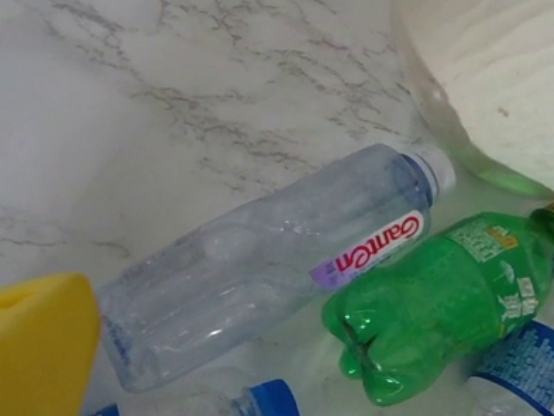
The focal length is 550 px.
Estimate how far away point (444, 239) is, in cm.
28.3
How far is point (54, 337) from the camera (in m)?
0.08
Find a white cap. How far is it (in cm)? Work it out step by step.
Location: (437, 168)
Opposite edges: (420, 147), (447, 189)
Span in pixels = √((447 - 420)² + (189 - 147)²) = 50 px
Real span ≈ 2.6 cm
Depth = focal length × real span / span in pixels = 550 × 2.6 / 50 = 28.6 cm
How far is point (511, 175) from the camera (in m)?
0.32
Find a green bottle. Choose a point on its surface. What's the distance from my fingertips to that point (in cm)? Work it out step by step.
Where the fingertips would meet: at (333, 306), depth ≈ 9.5 cm
Green bottle: at (475, 281), depth ≈ 26.4 cm
Forward = object depth - fingertip depth = 26.4 - 9.5 = 16.9 cm
Right of the fingertips ≈ 7.0 cm
Down from the fingertips ≈ 4.1 cm
Total distance = √(forward² + right² + down²) = √(16.9² + 7.0² + 4.1²) = 18.7 cm
